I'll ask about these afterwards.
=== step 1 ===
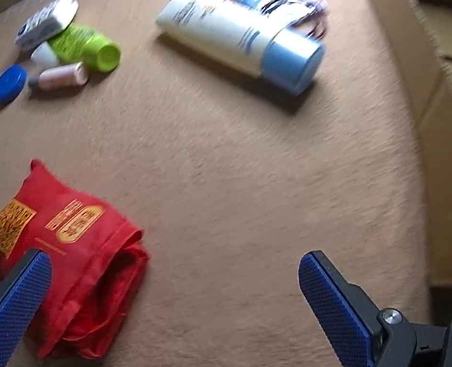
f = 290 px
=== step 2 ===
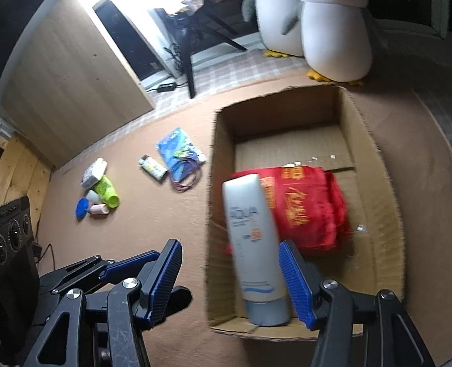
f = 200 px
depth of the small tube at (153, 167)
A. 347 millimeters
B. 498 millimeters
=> A
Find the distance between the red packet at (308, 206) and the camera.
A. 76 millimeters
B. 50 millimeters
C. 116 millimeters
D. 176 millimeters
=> D
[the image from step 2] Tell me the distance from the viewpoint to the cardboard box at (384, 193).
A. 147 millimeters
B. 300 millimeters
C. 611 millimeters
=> A
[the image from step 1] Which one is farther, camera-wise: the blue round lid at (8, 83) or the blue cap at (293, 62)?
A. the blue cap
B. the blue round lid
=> B
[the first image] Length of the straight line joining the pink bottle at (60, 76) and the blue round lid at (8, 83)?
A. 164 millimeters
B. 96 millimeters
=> B
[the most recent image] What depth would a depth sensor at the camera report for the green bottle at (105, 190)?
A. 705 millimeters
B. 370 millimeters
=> B
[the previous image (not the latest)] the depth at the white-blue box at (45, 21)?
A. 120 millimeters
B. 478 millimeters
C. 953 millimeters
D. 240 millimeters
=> D
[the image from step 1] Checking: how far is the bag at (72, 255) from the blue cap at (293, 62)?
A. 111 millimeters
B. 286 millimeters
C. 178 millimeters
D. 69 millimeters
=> C
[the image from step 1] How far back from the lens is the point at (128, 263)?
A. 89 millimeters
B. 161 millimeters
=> B
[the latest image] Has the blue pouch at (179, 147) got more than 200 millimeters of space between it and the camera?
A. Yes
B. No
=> A
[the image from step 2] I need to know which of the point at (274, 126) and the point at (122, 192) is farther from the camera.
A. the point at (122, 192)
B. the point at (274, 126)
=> A
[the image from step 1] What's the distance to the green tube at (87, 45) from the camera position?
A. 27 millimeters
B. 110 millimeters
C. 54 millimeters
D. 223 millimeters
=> D
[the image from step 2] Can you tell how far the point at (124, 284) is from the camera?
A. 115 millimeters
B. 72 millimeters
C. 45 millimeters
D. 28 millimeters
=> B
